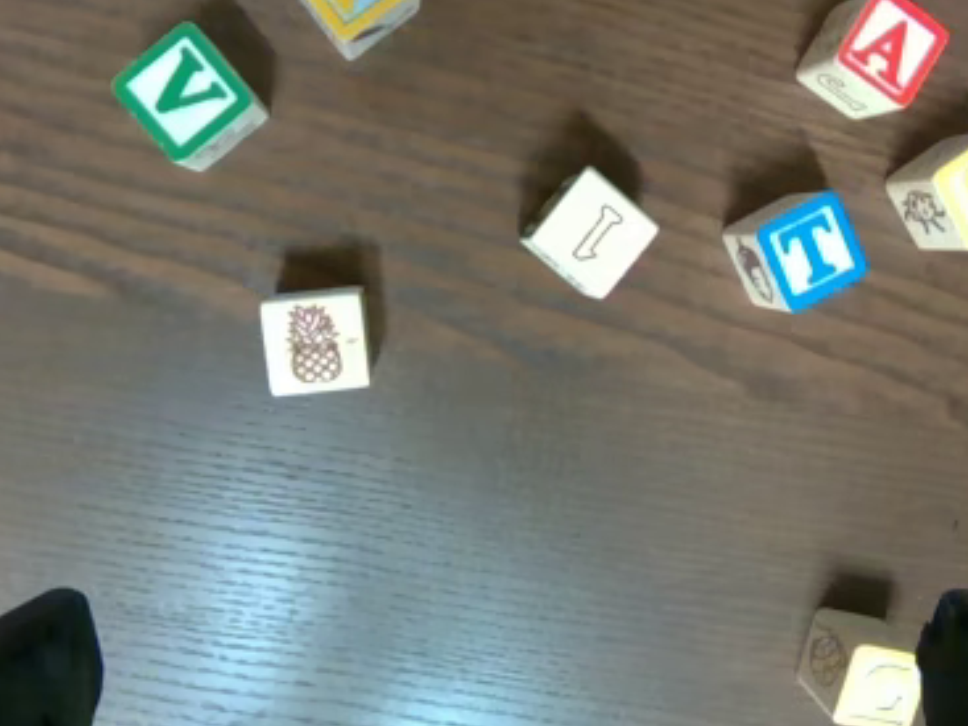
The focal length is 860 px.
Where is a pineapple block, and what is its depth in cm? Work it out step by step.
Position in the image: (315, 341)
Opposite edges: (310, 290), (321, 393)
Size in the image = √((321 − 310)² + (393 − 290)²) = 104 px
Actual size ≈ 3.1 cm
Distance from the camera = focal length × actual size / size in the image = 860 × 3.1 / 104 = 25.6 cm
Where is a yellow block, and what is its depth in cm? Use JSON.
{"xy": [866, 674], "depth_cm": 29.6}
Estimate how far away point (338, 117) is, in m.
0.283
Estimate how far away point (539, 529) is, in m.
0.308
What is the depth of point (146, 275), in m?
0.282
